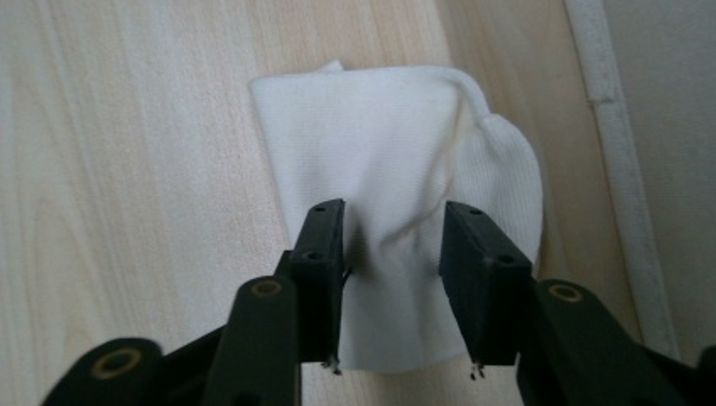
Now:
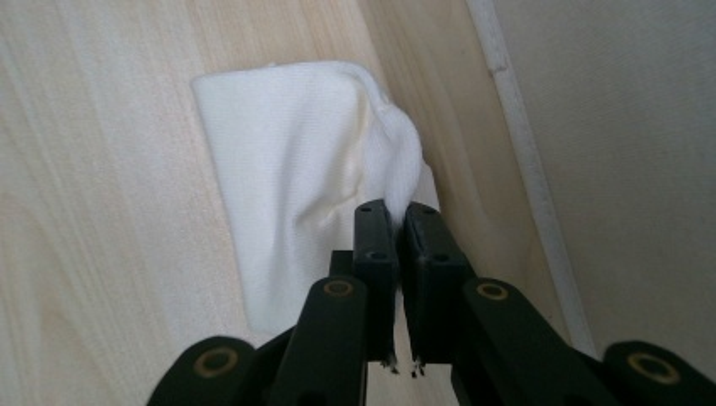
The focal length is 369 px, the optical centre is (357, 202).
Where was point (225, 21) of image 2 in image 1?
[287, 25]
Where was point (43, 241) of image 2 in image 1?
[75, 251]
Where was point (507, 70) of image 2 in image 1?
[616, 103]
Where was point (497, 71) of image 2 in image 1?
[601, 103]
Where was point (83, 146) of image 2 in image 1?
[124, 153]
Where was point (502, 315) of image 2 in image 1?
on the gripper
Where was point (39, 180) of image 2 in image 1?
[77, 186]
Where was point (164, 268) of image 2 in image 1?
[197, 294]
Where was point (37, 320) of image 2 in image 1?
[62, 335]
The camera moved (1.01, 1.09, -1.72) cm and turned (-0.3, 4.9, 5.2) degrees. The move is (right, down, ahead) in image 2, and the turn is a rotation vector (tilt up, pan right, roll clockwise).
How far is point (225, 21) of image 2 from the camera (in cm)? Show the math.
Match in image 1: (287, 25)
Lens distortion: small
With the camera's turn undone = (287, 25) rotated by (0.3, -4.9, -5.2) degrees = (237, 27)
Shift in x = 237 - 225 = 12 px
Pixels from centre = 237 - 357 = -120 px
Depth = (focal length * move right - pixels from centre * move ahead) / shift = (369 * 1.01 - (-120) * (-1.72)) / 12 = (372.69 - 206.4) / 12 = 166.29 / 12 = 13.9 cm
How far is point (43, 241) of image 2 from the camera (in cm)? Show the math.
Match in image 1: (75, 251)
Lens distortion: small
With the camera's turn undone = (75, 251) rotated by (0.3, -4.9, -5.2) degrees = (28, 281)
Shift in y = 281 - 241 = 40 px
Pixels from centre = 281 - 202 = 79 px
Depth = (focal length * move down - pixels from centre * move ahead) / shift = (369 * 1.09 - 79 * (-1.72)) / 40 = (402.21 - (-135.88)) / 40 = 538.09 / 40 = 13.5 cm
